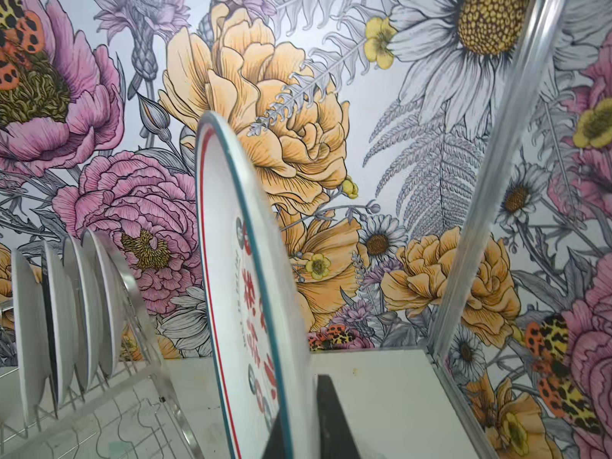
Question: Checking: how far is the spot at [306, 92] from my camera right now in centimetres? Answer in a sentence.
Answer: I'd say 45.9 cm.

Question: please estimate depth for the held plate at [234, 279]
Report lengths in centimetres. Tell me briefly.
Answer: Somewhere near 18.9 cm.

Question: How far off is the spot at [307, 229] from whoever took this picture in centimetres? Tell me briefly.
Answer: 56.2 cm from the camera.

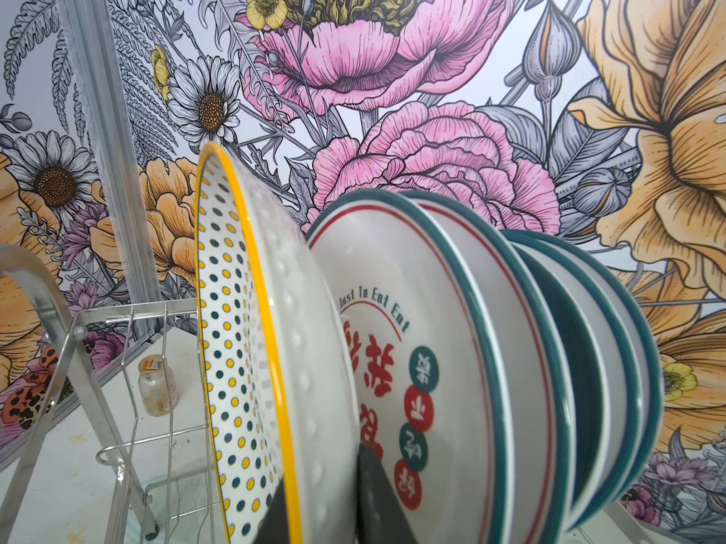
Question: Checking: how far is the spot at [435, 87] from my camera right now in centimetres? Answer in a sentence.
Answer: I'd say 35.3 cm.

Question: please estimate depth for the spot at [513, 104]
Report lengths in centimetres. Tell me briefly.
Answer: Somewhere near 34.5 cm.

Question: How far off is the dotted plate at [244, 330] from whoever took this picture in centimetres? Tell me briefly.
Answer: 17.2 cm from the camera.

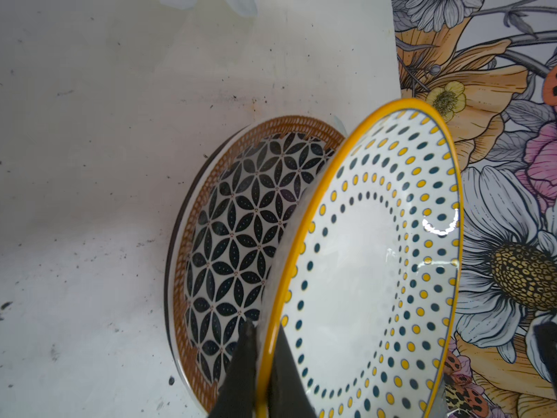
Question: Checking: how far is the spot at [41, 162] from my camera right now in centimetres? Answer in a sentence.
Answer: I'd say 10.9 cm.

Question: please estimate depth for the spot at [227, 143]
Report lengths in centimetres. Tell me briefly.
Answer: Somewhere near 12.7 cm.

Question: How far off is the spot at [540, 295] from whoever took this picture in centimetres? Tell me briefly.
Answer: 39.2 cm from the camera.

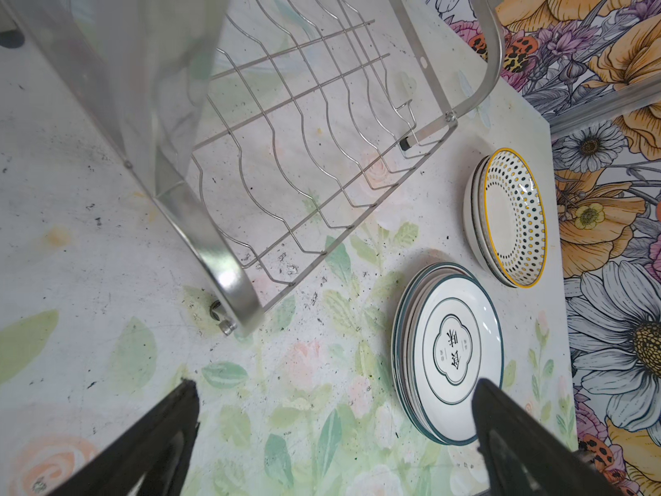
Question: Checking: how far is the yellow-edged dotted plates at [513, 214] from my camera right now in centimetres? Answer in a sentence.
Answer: I'd say 47.7 cm.

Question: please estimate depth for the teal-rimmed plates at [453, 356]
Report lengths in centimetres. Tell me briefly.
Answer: Somewhere near 35.1 cm.

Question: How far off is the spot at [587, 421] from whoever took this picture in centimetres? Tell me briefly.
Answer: 60.6 cm from the camera.

